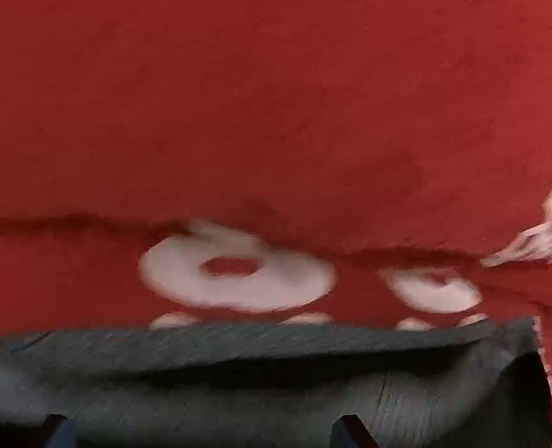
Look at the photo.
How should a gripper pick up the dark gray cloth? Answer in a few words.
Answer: Pinch its raised edge gently
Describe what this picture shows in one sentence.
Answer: A dark gray piece of cloth lies in front of a red fabric with white rounded patterns, with the dark tips of a gripper at the bottom edge.
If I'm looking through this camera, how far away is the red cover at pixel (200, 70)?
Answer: 6.6 inches
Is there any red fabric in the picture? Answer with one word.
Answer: Yes
